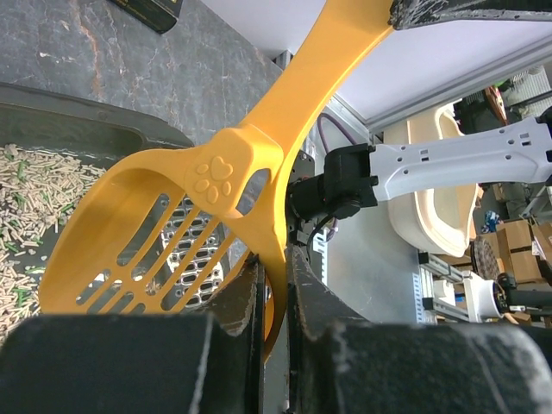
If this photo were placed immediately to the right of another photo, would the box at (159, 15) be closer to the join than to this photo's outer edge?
yes

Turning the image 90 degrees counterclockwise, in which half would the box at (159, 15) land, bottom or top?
bottom

